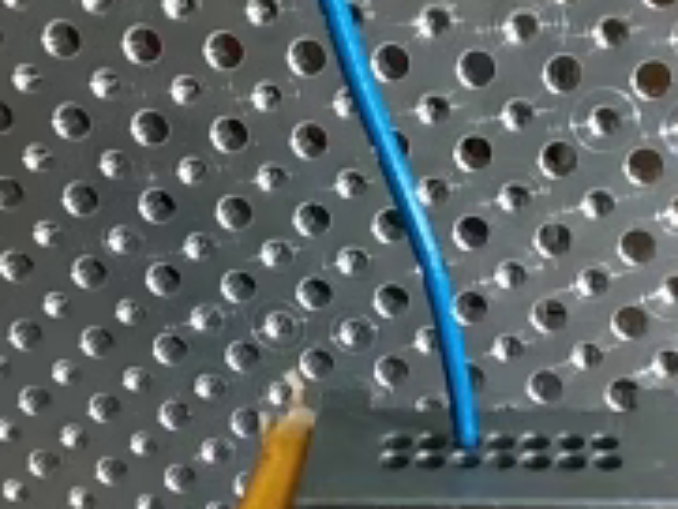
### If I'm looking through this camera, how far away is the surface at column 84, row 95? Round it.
29 centimetres

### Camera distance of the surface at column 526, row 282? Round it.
27 centimetres

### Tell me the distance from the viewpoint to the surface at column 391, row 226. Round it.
28 centimetres

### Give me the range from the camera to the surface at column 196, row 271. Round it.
30 centimetres

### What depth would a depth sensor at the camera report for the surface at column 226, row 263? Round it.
29 centimetres

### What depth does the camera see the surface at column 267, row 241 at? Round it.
29 centimetres

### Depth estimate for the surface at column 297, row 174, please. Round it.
28 centimetres

